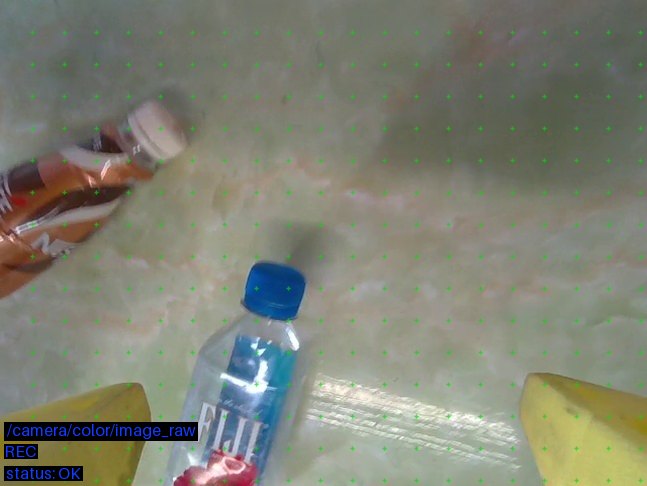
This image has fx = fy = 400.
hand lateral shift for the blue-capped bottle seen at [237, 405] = 5 centimetres left.
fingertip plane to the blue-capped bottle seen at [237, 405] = 7 centimetres.
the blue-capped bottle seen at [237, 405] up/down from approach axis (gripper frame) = 8 centimetres down.
